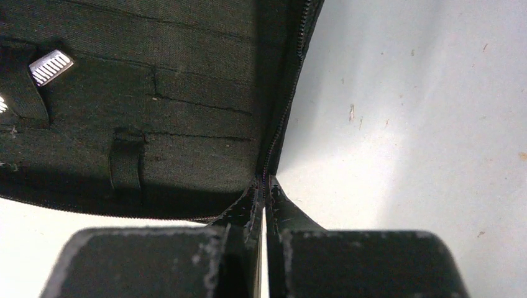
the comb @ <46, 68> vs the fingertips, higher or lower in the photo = higher
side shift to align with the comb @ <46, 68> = 4.7 inches to the left
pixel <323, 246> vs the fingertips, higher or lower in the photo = lower
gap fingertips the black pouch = 2.7 inches
